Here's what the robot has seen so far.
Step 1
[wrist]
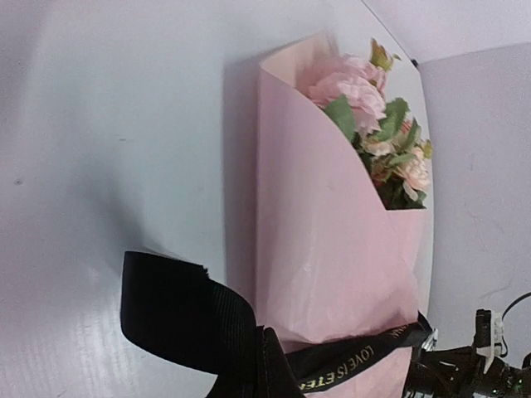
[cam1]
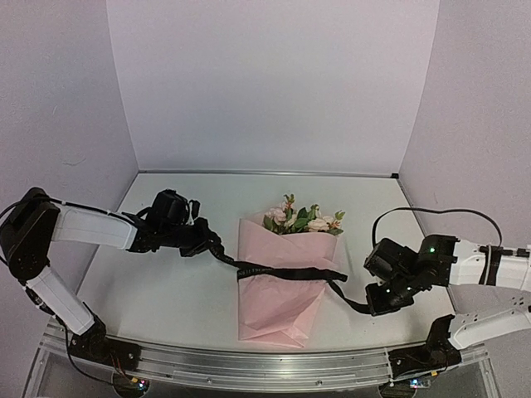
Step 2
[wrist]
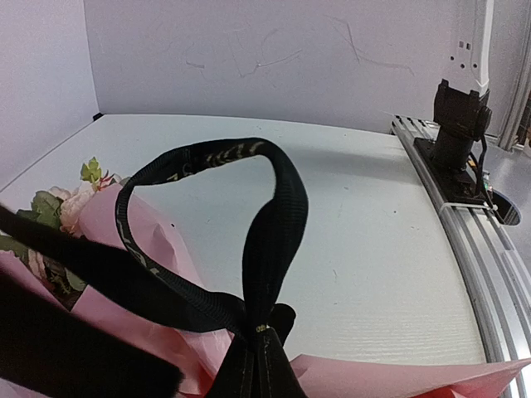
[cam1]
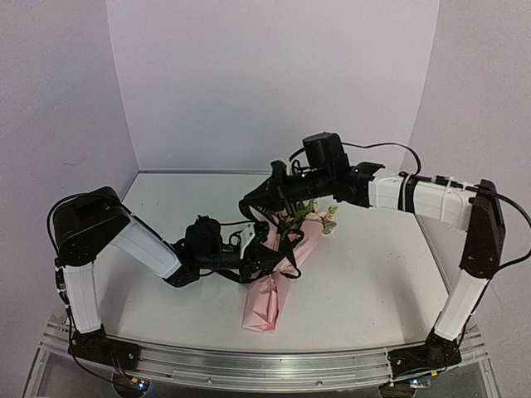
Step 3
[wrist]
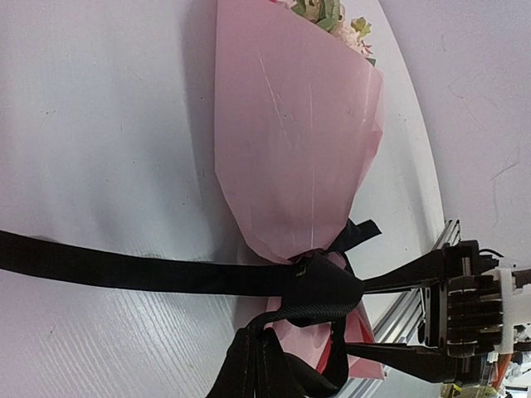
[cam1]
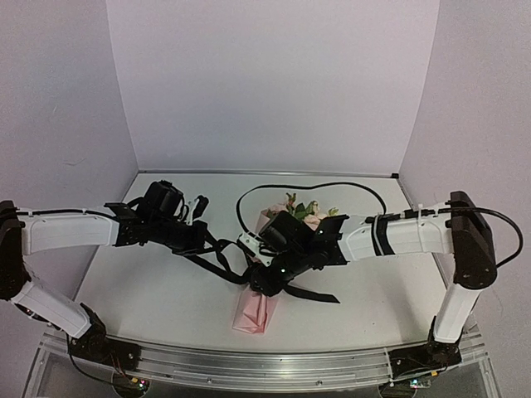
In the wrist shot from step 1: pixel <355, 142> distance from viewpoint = 0.24 metres
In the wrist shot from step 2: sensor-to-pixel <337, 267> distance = 0.27 metres
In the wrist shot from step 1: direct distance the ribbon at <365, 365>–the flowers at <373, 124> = 0.21 metres
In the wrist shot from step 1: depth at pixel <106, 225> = 0.14 metres
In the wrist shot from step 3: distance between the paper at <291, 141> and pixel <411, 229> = 0.41 metres
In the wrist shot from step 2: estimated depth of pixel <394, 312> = 0.22 metres
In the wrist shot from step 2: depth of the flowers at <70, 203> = 0.22 metres
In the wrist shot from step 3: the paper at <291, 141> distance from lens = 0.18 metres
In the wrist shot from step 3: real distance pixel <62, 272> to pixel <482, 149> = 0.77 metres
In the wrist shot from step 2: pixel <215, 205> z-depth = 0.35 metres
